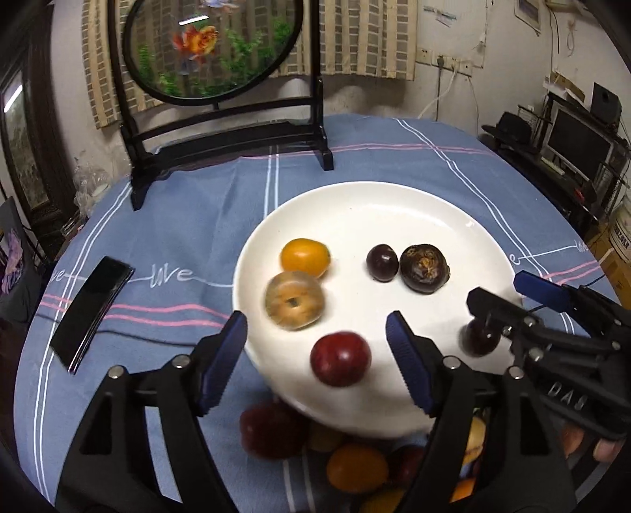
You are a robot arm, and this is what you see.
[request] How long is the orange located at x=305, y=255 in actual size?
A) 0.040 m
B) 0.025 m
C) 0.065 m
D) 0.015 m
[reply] A
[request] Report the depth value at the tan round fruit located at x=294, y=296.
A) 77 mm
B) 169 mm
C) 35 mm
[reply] B
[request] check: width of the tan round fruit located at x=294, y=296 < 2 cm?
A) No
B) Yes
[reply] A
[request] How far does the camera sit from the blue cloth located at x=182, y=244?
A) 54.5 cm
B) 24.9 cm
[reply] B
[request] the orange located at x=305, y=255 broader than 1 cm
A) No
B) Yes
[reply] B
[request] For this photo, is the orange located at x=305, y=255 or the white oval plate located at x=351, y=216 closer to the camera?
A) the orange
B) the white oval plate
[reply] A
